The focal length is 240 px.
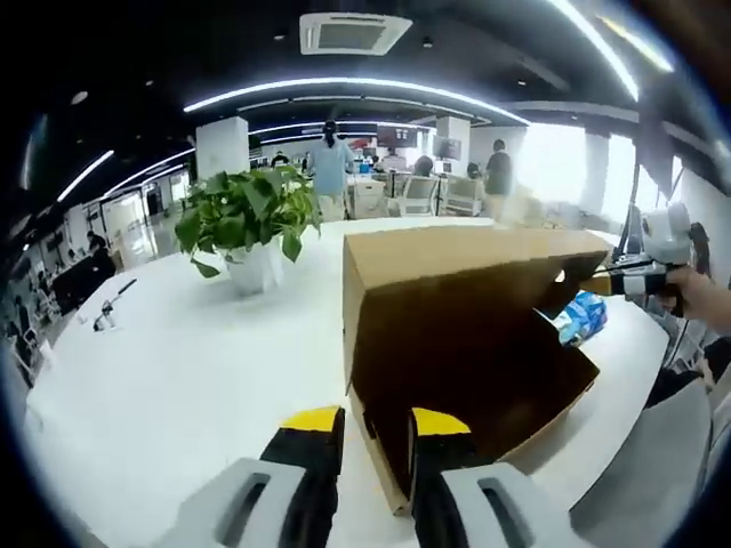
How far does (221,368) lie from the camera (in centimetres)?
32.9

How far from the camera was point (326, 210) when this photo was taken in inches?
105.69

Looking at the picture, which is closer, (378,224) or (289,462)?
(289,462)

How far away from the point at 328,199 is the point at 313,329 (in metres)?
2.538

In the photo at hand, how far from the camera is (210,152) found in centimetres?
346.5

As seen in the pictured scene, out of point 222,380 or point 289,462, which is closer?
point 289,462

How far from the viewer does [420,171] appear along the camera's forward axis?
2310mm

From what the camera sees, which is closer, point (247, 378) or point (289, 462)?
point (289, 462)

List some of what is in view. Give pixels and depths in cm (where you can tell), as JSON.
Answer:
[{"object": "brown cardboard shoe box", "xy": [457, 365], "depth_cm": 31.1}, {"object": "potted green plant", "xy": [246, 223], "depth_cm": 39.4}, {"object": "white table", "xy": [171, 377]}, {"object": "blue soft tissue pack", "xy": [579, 317], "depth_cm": 36.6}]

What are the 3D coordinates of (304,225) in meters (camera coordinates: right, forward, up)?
(-0.183, 0.568, 0.183)

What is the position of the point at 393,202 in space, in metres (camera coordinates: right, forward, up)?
(0.194, 2.699, 1.135)

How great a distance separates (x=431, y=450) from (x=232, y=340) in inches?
16.94

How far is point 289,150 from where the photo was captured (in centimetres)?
531.4

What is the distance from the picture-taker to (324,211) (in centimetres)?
269.6

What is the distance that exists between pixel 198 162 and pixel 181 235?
5.392 meters

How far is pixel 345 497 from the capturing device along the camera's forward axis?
0.187 metres

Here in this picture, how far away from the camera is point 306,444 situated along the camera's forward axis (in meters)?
0.074

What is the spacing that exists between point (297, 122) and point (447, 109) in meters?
3.725
